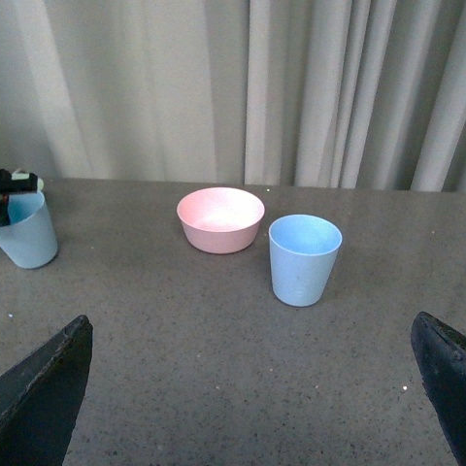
Input: Do you know how wide the cup @ (x=306, y=242) is?
Output: 66 millimeters
Input: Along whichever side is longest, how long is the cup @ (x=306, y=242)?
Output: 104 millimeters
